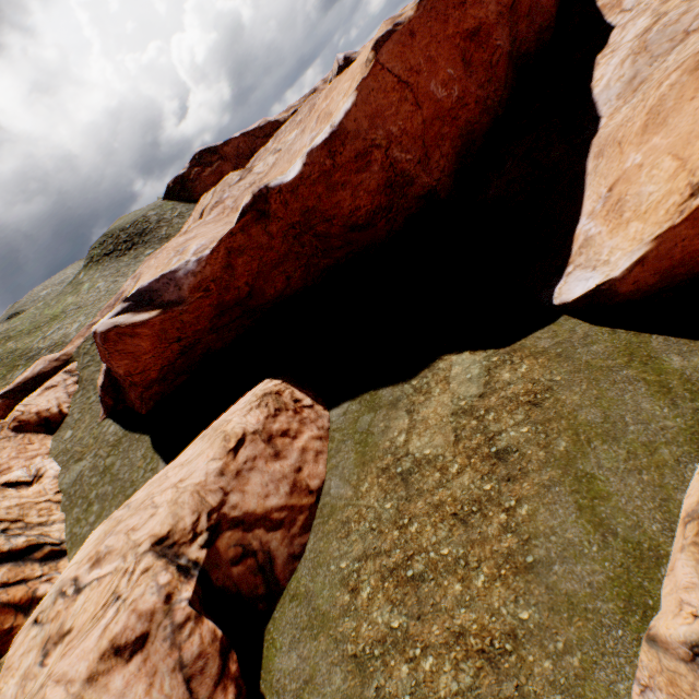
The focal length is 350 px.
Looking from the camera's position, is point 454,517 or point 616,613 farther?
point 454,517

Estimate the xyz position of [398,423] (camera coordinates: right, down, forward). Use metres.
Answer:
(1.80, 2.73, 12.94)

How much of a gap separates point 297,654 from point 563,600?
6.76 metres

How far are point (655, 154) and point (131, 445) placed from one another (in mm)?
26305

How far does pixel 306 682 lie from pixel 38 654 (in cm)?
747

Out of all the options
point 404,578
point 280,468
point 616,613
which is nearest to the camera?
point 616,613

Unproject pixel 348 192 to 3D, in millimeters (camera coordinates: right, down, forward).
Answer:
(-28, -7904, 17625)

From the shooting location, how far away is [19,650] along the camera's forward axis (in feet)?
32.8

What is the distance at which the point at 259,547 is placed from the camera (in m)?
11.0

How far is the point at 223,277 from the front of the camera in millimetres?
18156

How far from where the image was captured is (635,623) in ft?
23.5

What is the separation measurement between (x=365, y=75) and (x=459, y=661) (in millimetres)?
21127

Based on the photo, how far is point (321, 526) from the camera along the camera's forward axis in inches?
457

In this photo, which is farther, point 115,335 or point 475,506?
point 115,335

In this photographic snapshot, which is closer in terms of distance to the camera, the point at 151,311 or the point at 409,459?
the point at 409,459

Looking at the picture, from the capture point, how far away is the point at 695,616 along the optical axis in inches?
243

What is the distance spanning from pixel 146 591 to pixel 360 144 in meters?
18.3

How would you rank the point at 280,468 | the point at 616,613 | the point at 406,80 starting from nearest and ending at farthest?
the point at 616,613 → the point at 280,468 → the point at 406,80

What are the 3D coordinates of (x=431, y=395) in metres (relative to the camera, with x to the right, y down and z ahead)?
(3.08, 1.73, 13.05)

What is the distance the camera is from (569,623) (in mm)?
7551

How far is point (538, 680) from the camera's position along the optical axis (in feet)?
23.5

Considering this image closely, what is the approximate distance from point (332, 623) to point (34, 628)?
8.87 m

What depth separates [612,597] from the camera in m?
7.53
